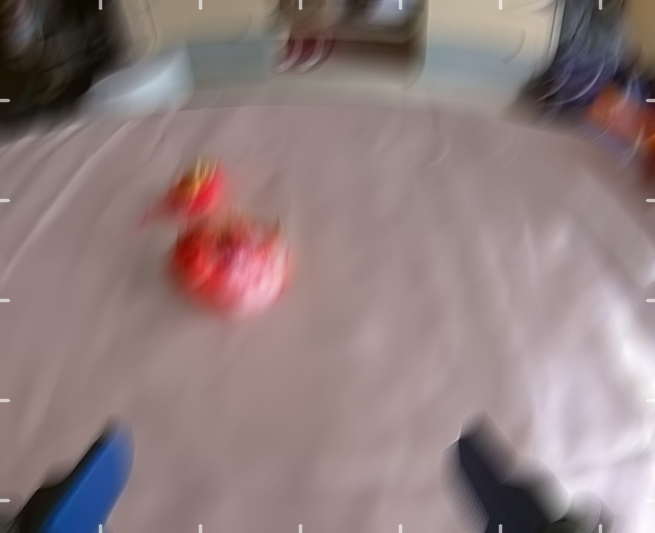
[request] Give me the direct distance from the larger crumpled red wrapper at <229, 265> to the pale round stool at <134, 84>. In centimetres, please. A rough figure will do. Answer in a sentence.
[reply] The direct distance between the larger crumpled red wrapper at <229, 265> and the pale round stool at <134, 84> works out to 111 cm.
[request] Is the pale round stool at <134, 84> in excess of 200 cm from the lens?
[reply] No.
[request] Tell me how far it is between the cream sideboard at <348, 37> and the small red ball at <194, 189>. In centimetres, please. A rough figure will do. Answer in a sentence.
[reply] The cream sideboard at <348, 37> and the small red ball at <194, 189> are 152 cm apart.
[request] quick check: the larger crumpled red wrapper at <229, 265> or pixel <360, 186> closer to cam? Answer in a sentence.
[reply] Measured from the camera, the closer of the larger crumpled red wrapper at <229, 265> and pixel <360, 186> is the larger crumpled red wrapper at <229, 265>.
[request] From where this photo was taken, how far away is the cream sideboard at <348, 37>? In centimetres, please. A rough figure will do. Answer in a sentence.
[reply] The estimated depth of the cream sideboard at <348, 37> from the camera is 152 cm.
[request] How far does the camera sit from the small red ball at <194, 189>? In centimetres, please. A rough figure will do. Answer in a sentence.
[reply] The estimated depth of the small red ball at <194, 189> from the camera is 30 cm.
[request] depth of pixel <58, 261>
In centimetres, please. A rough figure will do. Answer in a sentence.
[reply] The camera is separated from pixel <58, 261> by 28 cm.
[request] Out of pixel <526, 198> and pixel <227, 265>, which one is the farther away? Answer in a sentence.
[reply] From the camera's viewpoint, the farther of pixel <526, 198> and pixel <227, 265> is pixel <526, 198>.
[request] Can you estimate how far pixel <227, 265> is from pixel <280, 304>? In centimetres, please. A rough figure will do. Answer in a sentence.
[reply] Pixel <280, 304> and pixel <227, 265> are 4 cm apart.
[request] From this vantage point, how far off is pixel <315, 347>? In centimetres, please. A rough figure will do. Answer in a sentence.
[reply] The distance between the lens and pixel <315, 347> is 23 cm.
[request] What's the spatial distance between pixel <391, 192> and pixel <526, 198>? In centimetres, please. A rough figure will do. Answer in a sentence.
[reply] Going straight from pixel <391, 192> to pixel <526, 198> covers 12 cm.
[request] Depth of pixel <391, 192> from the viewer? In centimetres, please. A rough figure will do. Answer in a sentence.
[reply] Pixel <391, 192> is at a depth of 33 cm.
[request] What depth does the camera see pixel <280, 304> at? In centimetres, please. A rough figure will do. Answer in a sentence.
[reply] Pixel <280, 304> has a depth from the camera of 25 cm.
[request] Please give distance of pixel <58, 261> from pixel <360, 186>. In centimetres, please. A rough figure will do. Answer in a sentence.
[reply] The real-world distance between pixel <58, 261> and pixel <360, 186> is approximately 26 cm.
